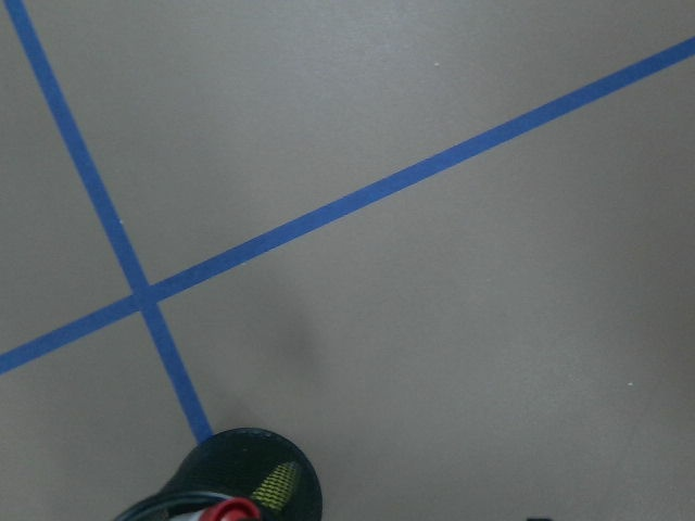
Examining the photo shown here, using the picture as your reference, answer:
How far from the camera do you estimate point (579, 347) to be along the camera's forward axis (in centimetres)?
27.7

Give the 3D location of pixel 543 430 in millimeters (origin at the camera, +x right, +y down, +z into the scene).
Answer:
(107, 94, 274)

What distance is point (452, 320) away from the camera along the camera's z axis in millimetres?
277

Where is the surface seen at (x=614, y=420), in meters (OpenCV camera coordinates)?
(0.146, 0.089, 0.274)

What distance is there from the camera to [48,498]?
0.27 meters

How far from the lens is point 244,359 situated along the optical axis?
0.27m

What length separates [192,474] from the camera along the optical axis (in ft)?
0.77

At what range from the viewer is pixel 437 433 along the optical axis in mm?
273

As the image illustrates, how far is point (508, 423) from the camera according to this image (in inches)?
10.77

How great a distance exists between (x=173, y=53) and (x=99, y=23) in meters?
0.05

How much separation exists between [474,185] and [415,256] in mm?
52

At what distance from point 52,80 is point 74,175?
57 mm

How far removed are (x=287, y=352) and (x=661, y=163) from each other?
0.24m

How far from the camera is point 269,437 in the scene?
26.8 cm

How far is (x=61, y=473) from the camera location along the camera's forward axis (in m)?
0.27

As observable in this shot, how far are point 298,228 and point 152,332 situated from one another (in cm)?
9.8

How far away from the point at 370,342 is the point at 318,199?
8.5 centimetres

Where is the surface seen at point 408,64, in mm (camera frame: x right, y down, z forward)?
(35, -111, 287)
